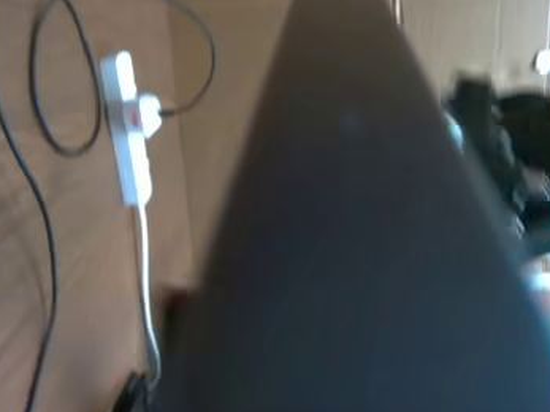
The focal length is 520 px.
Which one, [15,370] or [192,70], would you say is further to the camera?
[192,70]

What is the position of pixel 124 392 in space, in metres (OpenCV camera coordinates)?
(-0.199, 0.246, 0.697)

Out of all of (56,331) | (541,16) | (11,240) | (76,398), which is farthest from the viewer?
(541,16)

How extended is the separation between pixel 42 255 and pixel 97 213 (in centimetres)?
13.7

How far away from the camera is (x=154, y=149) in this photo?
870 millimetres

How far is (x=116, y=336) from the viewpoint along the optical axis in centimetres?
68.3

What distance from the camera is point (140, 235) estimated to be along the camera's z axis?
78.0 centimetres

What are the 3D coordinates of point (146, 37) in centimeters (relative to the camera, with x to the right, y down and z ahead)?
(-20.9, -27.6, 83.6)

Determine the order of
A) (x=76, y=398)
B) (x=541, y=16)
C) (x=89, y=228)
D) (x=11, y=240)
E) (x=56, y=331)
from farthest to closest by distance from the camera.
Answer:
(x=541, y=16)
(x=89, y=228)
(x=76, y=398)
(x=56, y=331)
(x=11, y=240)

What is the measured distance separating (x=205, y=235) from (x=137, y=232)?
0.344 meters

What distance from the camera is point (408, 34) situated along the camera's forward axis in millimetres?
967

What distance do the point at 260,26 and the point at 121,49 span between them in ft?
1.129

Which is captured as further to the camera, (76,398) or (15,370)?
(76,398)

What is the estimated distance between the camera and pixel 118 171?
70.2 centimetres

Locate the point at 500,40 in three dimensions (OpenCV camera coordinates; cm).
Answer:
(43.1, -31.7, 95.8)

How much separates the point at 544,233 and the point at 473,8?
87.6 cm

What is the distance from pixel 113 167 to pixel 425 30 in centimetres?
64.0

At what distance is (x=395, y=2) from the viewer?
952mm

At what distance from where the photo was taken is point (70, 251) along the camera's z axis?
0.565 m

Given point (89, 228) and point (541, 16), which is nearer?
point (89, 228)

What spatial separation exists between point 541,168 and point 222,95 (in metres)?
0.872

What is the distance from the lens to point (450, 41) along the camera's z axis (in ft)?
3.166

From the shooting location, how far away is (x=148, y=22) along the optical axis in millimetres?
847
